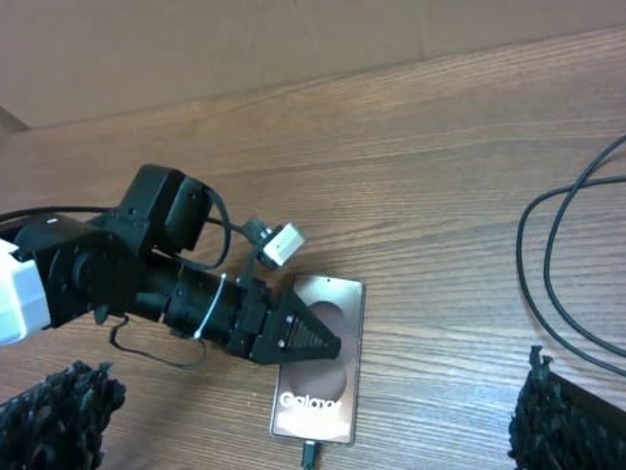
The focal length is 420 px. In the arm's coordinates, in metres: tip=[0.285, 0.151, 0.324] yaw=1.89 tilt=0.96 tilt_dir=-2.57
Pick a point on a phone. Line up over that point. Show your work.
Phone: pixel (316, 389)
Going straight down, the gripper lands at: (442, 439)
Error right in the picture ≈ -0.118 m
Error up in the picture ≈ 0.047 m
Picture right, in the arm's axes = (cos(yaw), sin(yaw)) = (cos(1.89), sin(1.89)) = (-0.314, 0.949)
Picture up, in the arm's axes = (-sin(yaw), cos(yaw)) = (-0.949, -0.314)
Move = error right × picture right + error up × picture up = -0.118 × (-0.314, 0.949) + 0.047 × (-0.949, -0.314) = (-0.008, -0.127) m
Target = tip + move = (0.285, 0.151) + (-0.008, -0.127) = (0.277, 0.024) m
Distance to move = √((-0.008)² + (-0.127)²) = 0.127 m
Lined up to begin with (within 0.02 m)? 0.127 ≥ 0.02, so no
